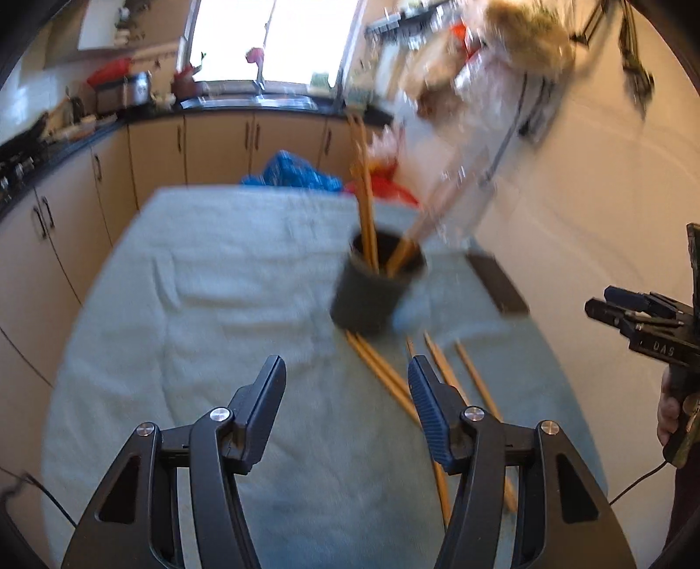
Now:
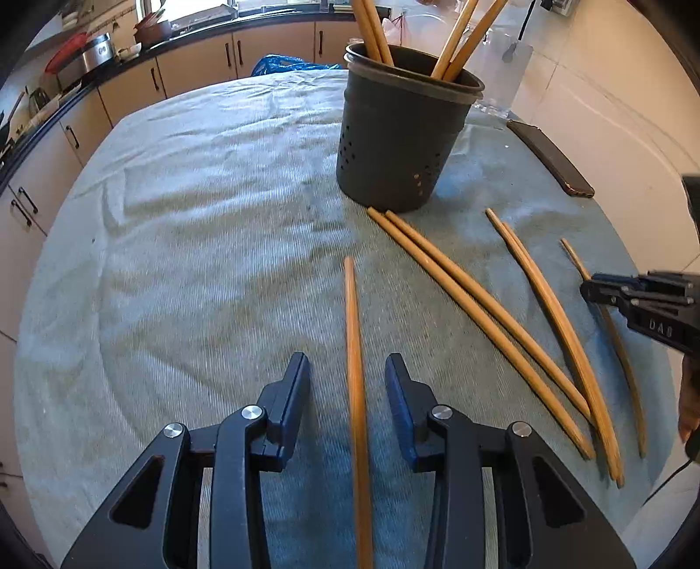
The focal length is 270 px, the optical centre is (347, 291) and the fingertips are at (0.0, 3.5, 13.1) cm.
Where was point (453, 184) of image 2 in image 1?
[406, 318]
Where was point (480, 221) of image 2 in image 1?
[419, 345]
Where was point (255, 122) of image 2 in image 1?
[276, 244]
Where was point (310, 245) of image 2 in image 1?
[311, 352]
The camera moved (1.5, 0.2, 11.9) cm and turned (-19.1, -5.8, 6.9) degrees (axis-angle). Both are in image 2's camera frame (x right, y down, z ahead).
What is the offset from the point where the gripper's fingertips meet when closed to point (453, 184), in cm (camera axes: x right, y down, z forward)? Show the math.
Same point in image 1: (406, 318)
Lens distortion: too large to triangulate
Depth ≈ 20.4 cm
Right of the camera ≈ 9.1 cm
Down from the camera ≈ -9.1 cm
Offset = (right, down, depth) - fingertips = (9.1, -9.1, 20.4) - (0.0, 3.5, 13.1) = (9.1, -12.6, 7.3) cm
If I closed now, would that point be between the fingertips? no
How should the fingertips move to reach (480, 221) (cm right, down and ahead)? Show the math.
Same point in image 1: (419, 345)
Lens distortion: too large to triangulate
Depth ≈ 18.6 cm
Right of the camera ≈ 10.3 cm
Down from the camera ≈ -5.4 cm
Offset = (right, down, depth) - fingertips = (10.3, -5.4, 18.6) - (0.0, 3.5, 13.1) = (10.3, -8.9, 5.5) cm
If I closed now, would that point be between the fingertips? no
